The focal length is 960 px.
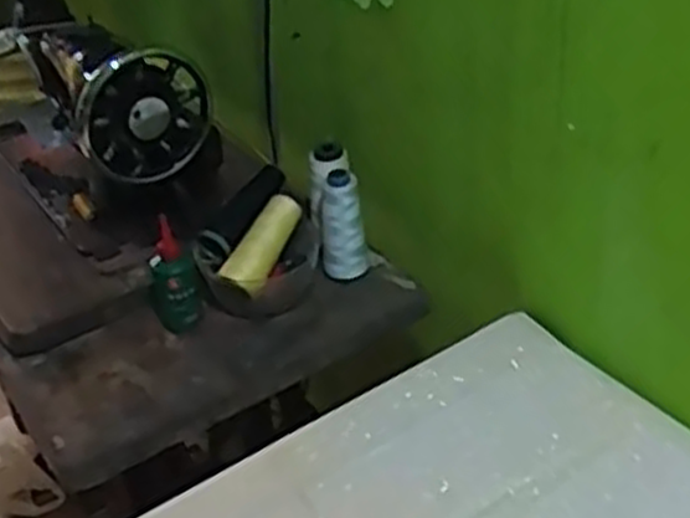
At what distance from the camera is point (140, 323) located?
36.73 inches

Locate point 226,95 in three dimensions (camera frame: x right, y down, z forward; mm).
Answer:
(-146, -201, 1166)

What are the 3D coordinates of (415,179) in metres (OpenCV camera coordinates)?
(0.073, -0.083, 1.007)

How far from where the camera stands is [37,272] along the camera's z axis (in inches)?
39.45

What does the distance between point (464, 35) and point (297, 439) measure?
38.0 cm

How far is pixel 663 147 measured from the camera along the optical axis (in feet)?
2.266

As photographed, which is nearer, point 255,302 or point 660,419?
point 660,419

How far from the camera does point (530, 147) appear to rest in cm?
81.9

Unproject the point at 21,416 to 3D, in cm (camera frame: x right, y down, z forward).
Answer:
(-29.9, 14.6, 87.3)

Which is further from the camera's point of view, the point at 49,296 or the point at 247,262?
the point at 49,296

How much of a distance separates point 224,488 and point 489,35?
17.18 inches

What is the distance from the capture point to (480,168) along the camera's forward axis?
0.913 metres

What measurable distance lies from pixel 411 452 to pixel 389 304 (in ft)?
0.738

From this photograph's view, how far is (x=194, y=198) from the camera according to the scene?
104.6 centimetres

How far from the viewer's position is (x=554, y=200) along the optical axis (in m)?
0.831

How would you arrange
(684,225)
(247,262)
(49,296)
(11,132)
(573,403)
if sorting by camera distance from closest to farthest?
(684,225), (573,403), (247,262), (49,296), (11,132)

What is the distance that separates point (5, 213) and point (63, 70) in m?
0.180

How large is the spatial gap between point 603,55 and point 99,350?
52.8 cm

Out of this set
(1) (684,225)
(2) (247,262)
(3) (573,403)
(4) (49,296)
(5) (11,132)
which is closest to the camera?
(1) (684,225)

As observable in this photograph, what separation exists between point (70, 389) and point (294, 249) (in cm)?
25.3

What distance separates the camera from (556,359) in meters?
0.832

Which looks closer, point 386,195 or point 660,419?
point 660,419

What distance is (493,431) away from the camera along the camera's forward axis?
777mm
